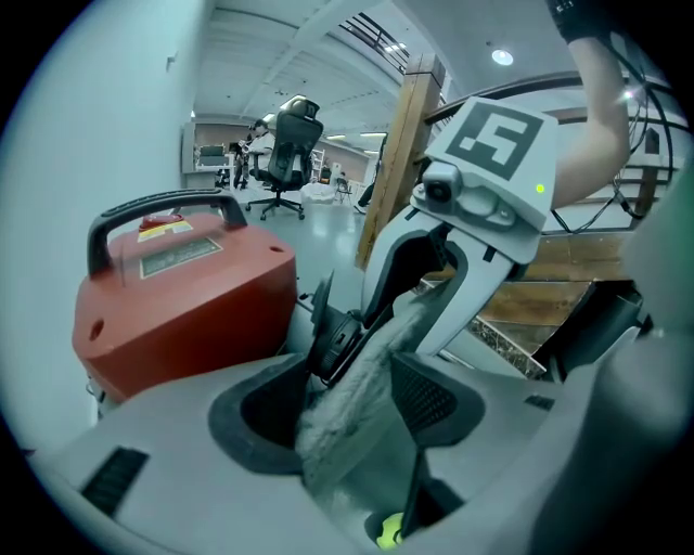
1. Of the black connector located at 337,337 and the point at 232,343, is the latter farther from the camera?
no
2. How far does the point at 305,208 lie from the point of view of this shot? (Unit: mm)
About 2229 mm from the camera.
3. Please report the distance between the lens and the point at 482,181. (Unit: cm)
Roughly 9.8 cm from the viewpoint.
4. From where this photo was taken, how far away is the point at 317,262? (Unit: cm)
99.5 cm, roughly.
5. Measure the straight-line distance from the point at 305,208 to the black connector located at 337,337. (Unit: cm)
Estimated: 241.2 cm.
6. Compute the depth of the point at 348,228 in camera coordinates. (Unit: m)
I'd say 1.802 m.
